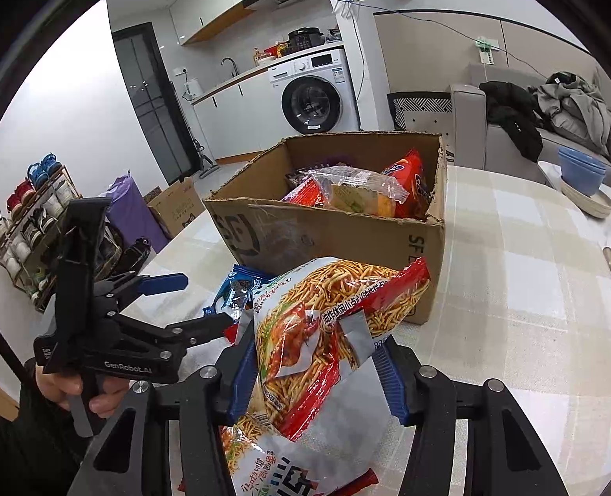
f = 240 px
Operator: Does pixel <137, 215> lie beyond 86 cm of the camera? (Y/N)
Robot: Y
Operator: How much distance separates the camera from the cardboard SF box at pixel <345, 246>?
Robot: 17 cm
Operator: How far off is pixel <160, 191> from whoever took this picture?
Robot: 168 cm
Operator: please estimate depth for pixel <136, 154>
Robot: 146 cm
Operator: Report the depth value at the red-and-white noodle snack bag at pixel <326, 332>.
Robot: 8 cm
